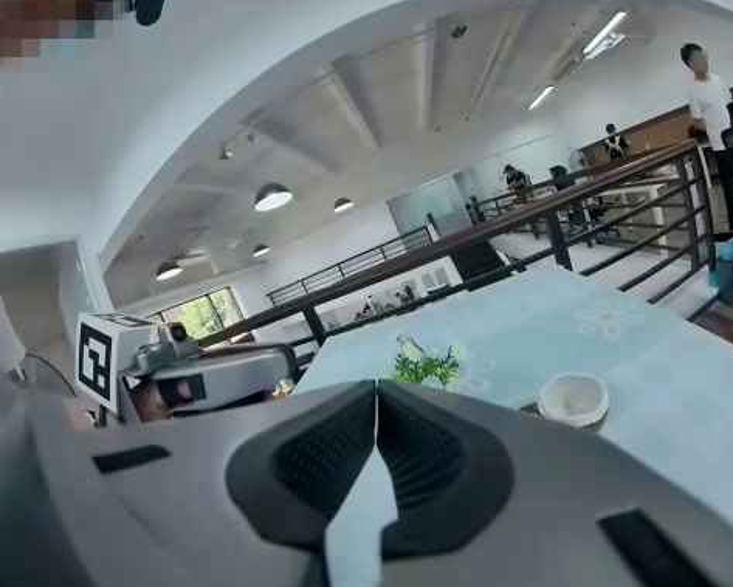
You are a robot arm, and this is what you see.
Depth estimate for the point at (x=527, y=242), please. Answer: 3433 millimeters.
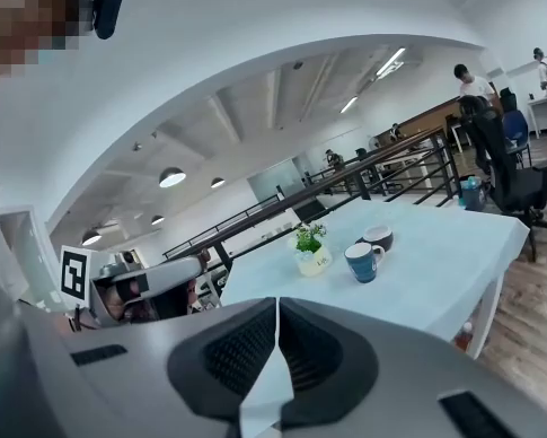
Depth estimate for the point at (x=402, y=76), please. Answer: 3205 millimeters.
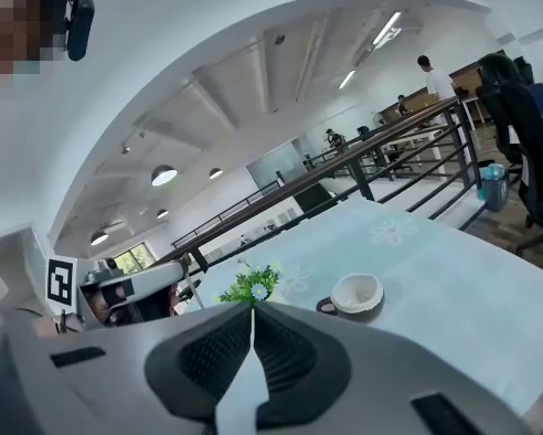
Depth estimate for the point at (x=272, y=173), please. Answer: 6234 millimeters.
